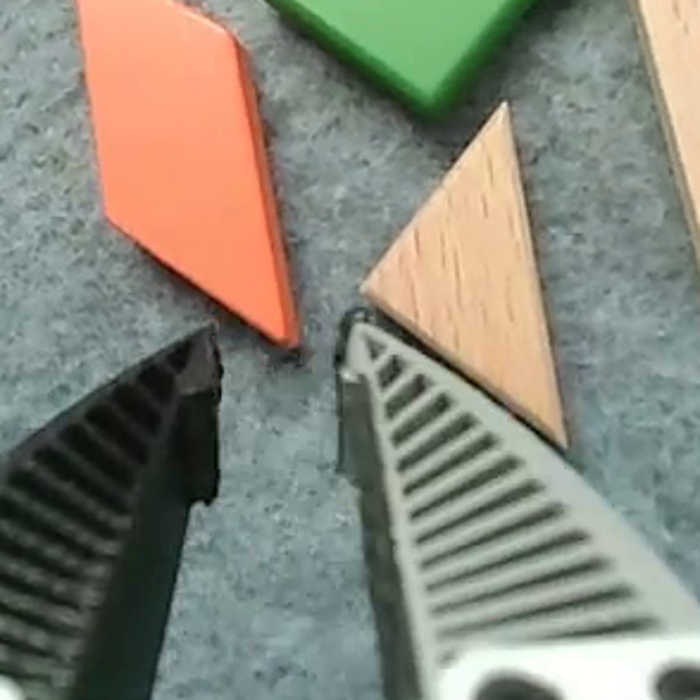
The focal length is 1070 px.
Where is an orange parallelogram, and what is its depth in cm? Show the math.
Pixel: (189, 191)
Edge pixels: (98, 161), (261, 130)
Size in pixels = sqrt((261 - 98)^2 + (161 - 130)^2) = 166 px
Real size ≈ 2.6 cm
Distance = focal length * real size / size in pixels = 1070 * 2.6 / 166 = 16.8 cm
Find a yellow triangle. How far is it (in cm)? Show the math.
Pixel: (458, 279)
Edge pixels: (374, 304), (536, 275)
Size in pixels = sqrt((536 - 374)^2 + (304 - 275)^2) = 165 px
Real size ≈ 2.3 cm
Distance = focal length * real size / size in pixels = 1070 * 2.3 / 165 = 14.9 cm
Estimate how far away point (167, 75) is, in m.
0.17
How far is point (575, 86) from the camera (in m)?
0.16
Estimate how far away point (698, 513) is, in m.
0.14
